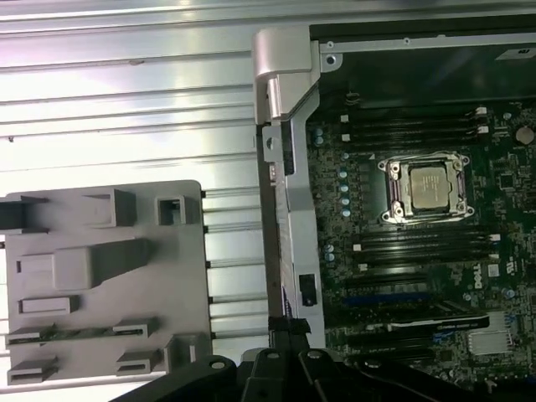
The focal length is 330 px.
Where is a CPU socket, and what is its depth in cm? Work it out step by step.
Location: (425, 183)
Edge pixels: (388, 191), (465, 185)
Size in the image = √((465 - 388)² + (191 - 185)²) = 77 px
True size ≈ 8.6 cm
Distance from the camera = focal length × true size / size in the image = 330 × 8.6 / 77 = 36.9 cm
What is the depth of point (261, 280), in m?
0.372
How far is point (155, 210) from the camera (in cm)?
32.9
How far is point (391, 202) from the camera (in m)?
0.357
